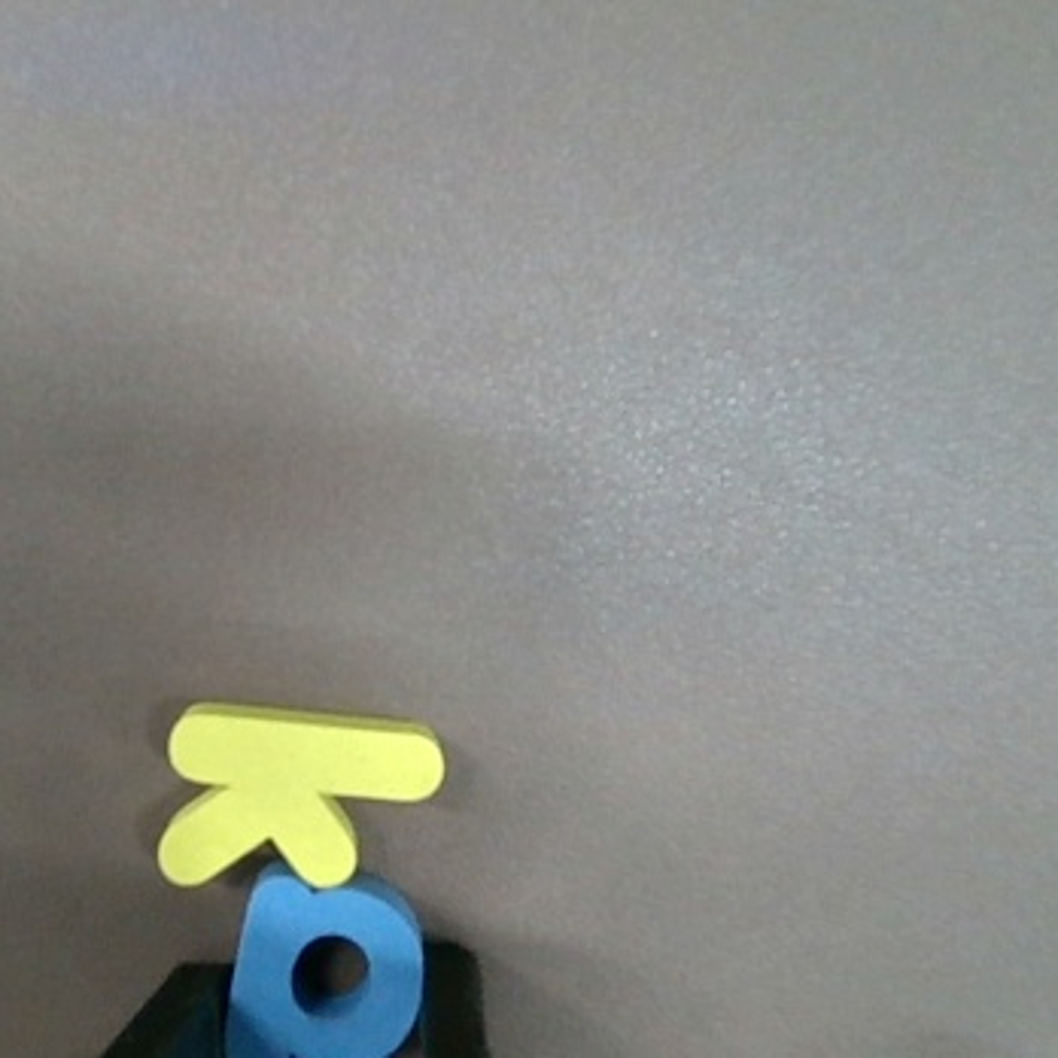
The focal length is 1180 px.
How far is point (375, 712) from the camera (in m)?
0.152
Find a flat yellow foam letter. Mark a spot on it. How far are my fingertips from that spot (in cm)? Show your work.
Where the fingertips would meet: pixel (315, 1017), depth: about 16.4 cm
Flat yellow foam letter: pixel (299, 788), depth: about 14.4 cm
Ahead = object depth - fingertip depth = 14.4 - 16.4 = -2.0 cm
Right of the fingertips: about -0.1 cm
Down from the fingertips: about -3.5 cm
Total distance = sqrt(ahead^2 + right^2 + down^2) = sqrt((-2.0)^2 + (-0.1)^2 + (-3.5)^2) = 4.0 cm
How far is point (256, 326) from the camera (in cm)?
14.5
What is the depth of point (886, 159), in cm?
14.6
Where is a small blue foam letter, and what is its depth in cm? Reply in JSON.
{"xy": [317, 998], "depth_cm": 15.2}
